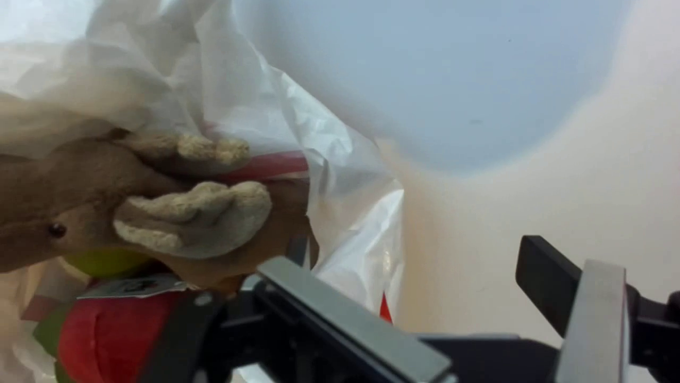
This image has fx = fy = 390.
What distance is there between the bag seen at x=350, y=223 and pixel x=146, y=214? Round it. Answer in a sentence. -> The bag seen at x=350, y=223 and pixel x=146, y=214 sit about 10 centimetres from each other.
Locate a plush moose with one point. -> x=95, y=186
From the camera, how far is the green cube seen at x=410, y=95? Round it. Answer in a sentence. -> I can't spot any green cube.
